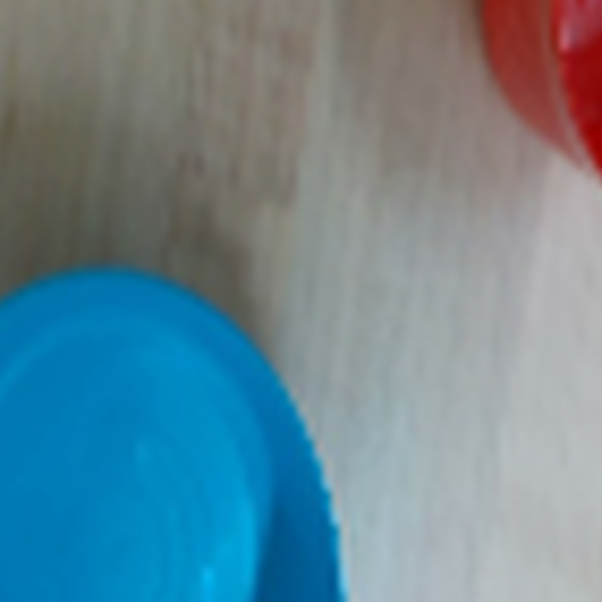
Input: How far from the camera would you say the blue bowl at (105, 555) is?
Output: 0.287m
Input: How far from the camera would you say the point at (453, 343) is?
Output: 0.296m
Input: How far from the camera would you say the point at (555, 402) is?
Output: 0.300m
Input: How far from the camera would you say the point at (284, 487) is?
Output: 0.283m
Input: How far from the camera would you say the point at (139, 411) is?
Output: 0.284m
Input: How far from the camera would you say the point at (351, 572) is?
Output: 0.299m
